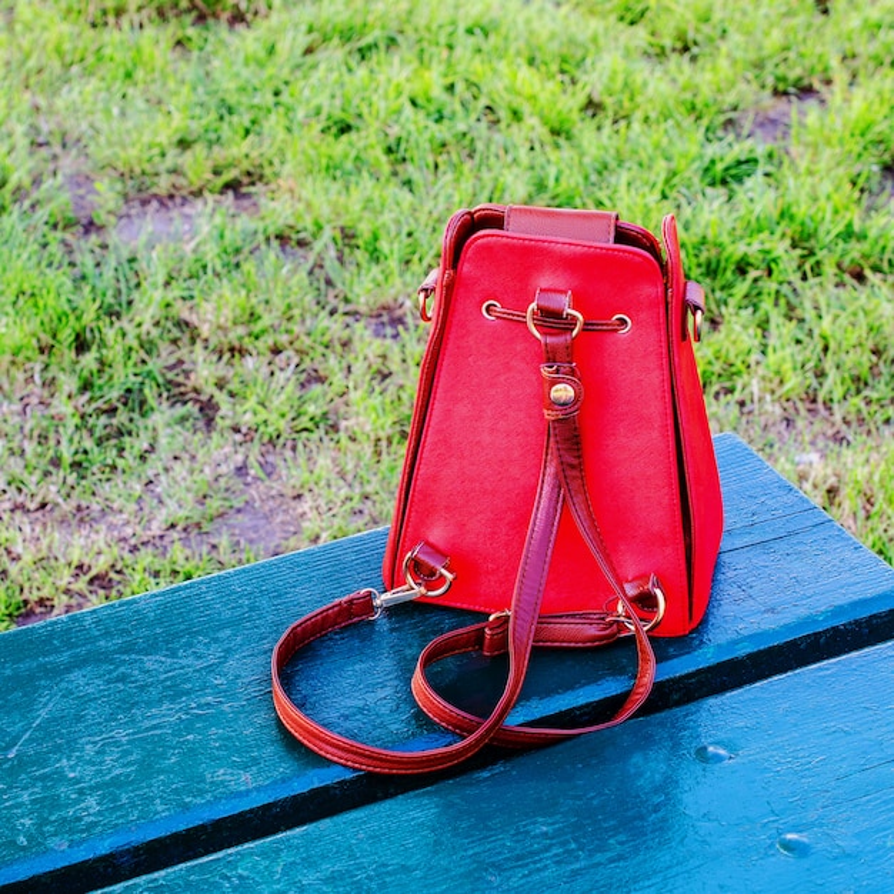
So how far away from us is the bag side panel near [691, 439] in this picture, in mm?
Answer: Relative to the camera, the bag side panel near [691, 439] sits at a depth of 1102 millimetres.
the bag front panel near [511, 430] how wide
[mm]
Answer: The bag front panel near [511, 430] is roughly 153 millimetres across.
I wonder which is bigger, the bag front panel near [511, 430] or the red handbag near [521, 459].
Answer: In the comparison of the bag front panel near [511, 430] and the red handbag near [521, 459], the larger is the red handbag.
